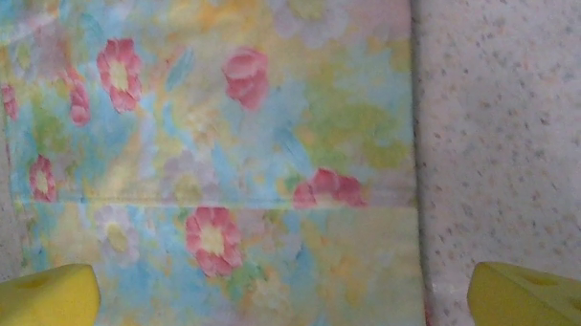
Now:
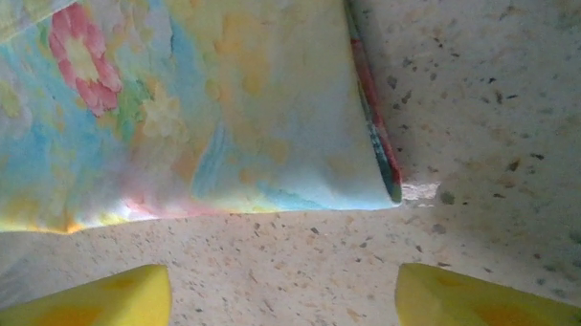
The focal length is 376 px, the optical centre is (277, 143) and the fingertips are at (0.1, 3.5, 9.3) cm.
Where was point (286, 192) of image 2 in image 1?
out of view
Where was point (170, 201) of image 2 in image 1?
out of view
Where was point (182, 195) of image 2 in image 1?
out of view
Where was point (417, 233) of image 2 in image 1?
out of view
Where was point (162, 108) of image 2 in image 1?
[272, 288]
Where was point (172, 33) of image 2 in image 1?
[300, 251]
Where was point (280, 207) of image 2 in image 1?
out of view
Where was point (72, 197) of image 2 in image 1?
out of view
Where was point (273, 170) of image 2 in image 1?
out of view
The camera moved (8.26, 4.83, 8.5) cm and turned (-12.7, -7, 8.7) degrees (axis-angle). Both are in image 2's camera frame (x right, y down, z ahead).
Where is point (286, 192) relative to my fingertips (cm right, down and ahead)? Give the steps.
In image 1: out of view, so can't triangulate
Depth: about 11.5 cm
Right of the camera = (x - centre x) * depth / focal length = (286 - 277) * 11.5 / 376 = 0.3 cm
Down from the camera = (y - centre y) * depth / focal length = (192 - 143) * 11.5 / 376 = 1.5 cm
From the fingertips = (right, down, depth) - fingertips = (0.3, 1.5, 11.5) - (0.1, 3.5, 9.3) = (0.2, -2.0, 2.2) cm
Between the fingers? no
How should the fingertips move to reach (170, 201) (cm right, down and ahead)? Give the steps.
In image 1: out of view, so can't triangulate
Depth: about 15.0 cm
Right of the camera = (x - centre x) * depth / focal length = (170 - 277) * 15.0 / 376 = -4.3 cm
Down from the camera = (y - centre y) * depth / focal length = (201 - 143) * 15.0 / 376 = 2.3 cm
From the fingertips = (right, down, depth) - fingertips = (-4.3, 2.3, 15.0) - (0.1, 3.5, 9.3) = (-4.4, -1.2, 5.7) cm
Between the fingers? no
